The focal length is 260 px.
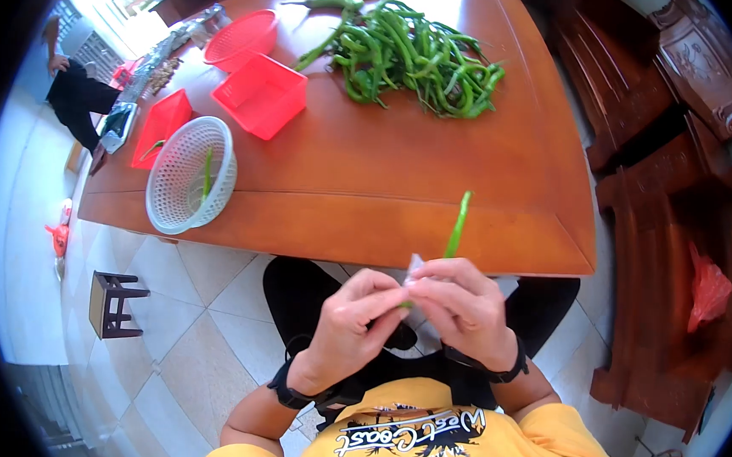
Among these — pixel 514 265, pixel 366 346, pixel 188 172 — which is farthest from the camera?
pixel 188 172

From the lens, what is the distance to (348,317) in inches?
8.31

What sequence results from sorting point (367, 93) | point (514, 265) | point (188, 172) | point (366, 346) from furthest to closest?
point (188, 172) > point (367, 93) > point (514, 265) > point (366, 346)

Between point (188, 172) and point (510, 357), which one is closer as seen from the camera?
point (510, 357)

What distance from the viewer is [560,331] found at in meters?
0.752

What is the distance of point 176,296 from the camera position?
95.6cm

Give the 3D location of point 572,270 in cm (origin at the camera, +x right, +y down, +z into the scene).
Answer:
(29.6, 6.1, 28.6)

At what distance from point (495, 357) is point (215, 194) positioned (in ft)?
1.255

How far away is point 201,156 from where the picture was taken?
0.387 metres

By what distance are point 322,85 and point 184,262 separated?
0.979 meters

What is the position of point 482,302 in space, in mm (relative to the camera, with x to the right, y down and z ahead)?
(95, 61, 193)

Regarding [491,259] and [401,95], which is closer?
[491,259]

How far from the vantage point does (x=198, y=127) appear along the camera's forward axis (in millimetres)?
338

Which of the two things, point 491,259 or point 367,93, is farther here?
point 367,93

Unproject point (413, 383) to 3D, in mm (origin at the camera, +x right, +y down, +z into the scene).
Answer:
(74, 257, 373)

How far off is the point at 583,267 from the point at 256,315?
3.397 ft

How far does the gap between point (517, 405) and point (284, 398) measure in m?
0.302

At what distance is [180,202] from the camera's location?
14.50 inches

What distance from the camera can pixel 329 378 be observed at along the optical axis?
0.700 feet

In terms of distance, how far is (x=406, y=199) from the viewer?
0.327m

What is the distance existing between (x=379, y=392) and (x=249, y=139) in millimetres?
467

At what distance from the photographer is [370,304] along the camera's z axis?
222mm

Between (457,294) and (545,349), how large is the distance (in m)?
0.929
